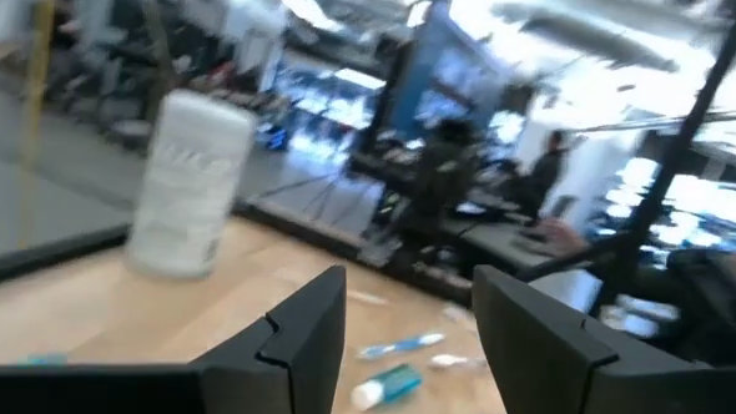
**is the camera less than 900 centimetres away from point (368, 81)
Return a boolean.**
True

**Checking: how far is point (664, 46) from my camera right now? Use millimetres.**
4199 millimetres from the camera.

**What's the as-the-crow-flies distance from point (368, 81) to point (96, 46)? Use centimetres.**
297 centimetres or so.

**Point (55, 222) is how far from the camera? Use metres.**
It's 2.24 metres away.

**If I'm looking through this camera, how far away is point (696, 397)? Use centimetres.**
I'd say 4 centimetres.

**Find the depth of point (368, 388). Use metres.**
It's roughly 0.39 metres from the lens.

